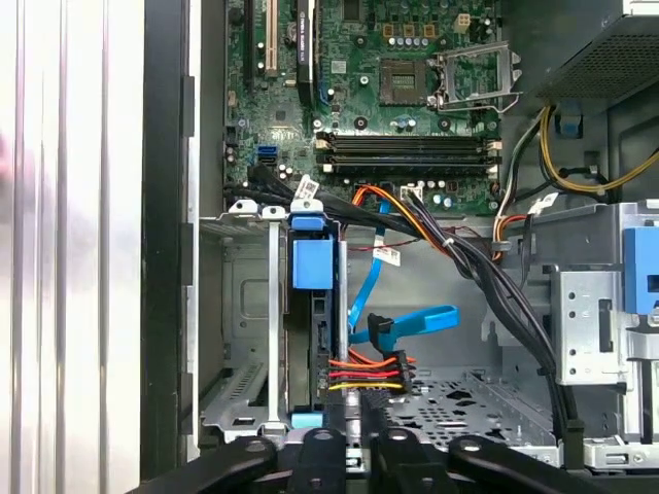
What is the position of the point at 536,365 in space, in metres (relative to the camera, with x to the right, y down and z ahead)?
(0.160, 0.087, 0.309)

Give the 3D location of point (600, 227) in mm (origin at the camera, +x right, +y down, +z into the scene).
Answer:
(158, -14, 234)

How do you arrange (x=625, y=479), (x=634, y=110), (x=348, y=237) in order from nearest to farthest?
(x=625, y=479) → (x=348, y=237) → (x=634, y=110)

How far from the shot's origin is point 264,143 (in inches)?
14.21

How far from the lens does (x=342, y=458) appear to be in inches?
3.86

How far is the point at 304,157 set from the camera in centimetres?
36.1

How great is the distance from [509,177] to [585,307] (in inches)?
6.84

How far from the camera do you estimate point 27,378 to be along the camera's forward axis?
37.1cm

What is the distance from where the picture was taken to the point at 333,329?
0.230 m

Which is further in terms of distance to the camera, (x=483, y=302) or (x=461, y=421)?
(x=483, y=302)

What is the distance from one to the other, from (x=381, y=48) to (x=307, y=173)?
13.2 centimetres

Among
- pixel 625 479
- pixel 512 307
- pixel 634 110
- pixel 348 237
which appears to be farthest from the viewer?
pixel 634 110

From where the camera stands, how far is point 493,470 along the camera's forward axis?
0.323 ft

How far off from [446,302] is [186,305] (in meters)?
0.250

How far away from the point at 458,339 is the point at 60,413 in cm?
37.3

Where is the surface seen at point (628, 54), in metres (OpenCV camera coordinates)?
(0.198, -0.130, 0.266)

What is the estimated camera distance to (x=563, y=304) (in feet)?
0.707

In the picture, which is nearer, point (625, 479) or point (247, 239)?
point (625, 479)

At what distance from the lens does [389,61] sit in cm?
36.3

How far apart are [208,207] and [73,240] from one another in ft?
0.564

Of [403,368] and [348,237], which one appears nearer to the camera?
[403,368]

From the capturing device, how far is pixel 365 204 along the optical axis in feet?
1.110

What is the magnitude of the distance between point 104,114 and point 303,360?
314 millimetres
